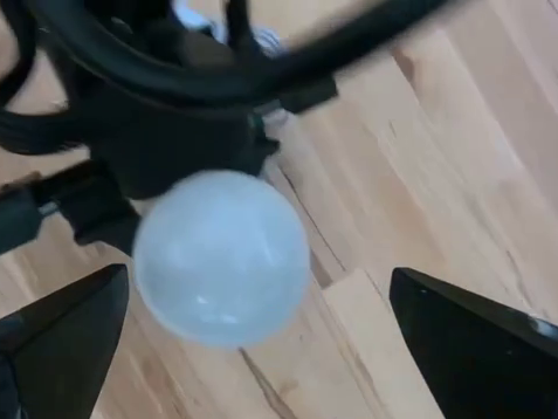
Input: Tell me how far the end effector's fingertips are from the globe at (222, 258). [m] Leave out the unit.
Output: 0.014
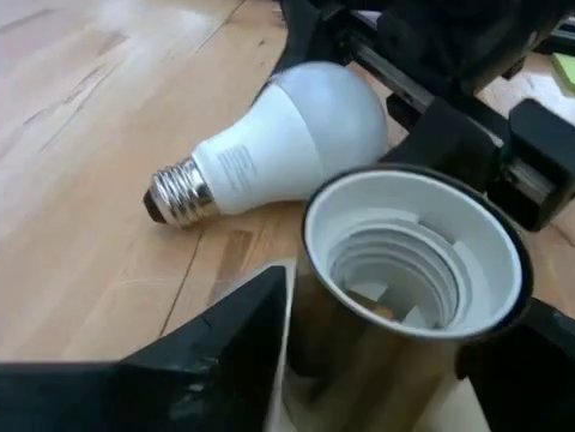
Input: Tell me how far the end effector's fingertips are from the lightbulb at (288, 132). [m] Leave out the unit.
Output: 0.076
